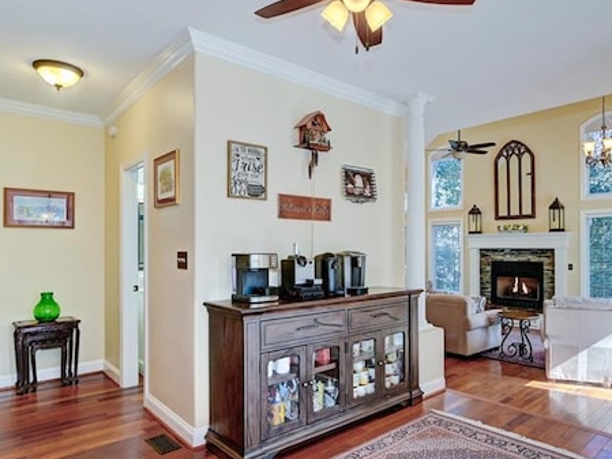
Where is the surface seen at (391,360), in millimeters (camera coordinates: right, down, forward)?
(709, 1070, 3502)

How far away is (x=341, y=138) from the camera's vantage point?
3799 mm

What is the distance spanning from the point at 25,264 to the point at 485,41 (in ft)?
15.0

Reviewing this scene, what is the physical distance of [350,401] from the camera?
315cm

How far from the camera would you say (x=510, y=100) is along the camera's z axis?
4.00 metres

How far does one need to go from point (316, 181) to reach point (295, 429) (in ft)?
6.12

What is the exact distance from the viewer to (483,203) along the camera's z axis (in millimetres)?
7909

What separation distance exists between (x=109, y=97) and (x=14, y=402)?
2.78m

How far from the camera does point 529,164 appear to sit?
23.8 ft

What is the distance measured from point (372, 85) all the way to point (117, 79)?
6.97 feet

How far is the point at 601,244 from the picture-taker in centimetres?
649

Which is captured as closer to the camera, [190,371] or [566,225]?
[190,371]

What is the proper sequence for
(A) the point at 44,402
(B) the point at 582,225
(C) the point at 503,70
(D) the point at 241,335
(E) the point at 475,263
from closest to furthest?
(D) the point at 241,335 < (C) the point at 503,70 < (A) the point at 44,402 < (B) the point at 582,225 < (E) the point at 475,263

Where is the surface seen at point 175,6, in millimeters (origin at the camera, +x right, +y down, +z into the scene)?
(-745, -1293, 2629)

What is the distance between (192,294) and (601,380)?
153 inches

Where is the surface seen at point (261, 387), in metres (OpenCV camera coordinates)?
(-0.27, 0.97, 2.70)

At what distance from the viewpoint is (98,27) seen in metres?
2.93

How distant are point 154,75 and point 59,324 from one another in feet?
8.28

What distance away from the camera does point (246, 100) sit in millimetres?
3224

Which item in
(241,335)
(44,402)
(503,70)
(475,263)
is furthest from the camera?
(475,263)

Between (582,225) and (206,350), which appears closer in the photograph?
(206,350)

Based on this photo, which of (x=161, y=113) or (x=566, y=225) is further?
(x=566, y=225)

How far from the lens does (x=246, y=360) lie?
264 centimetres
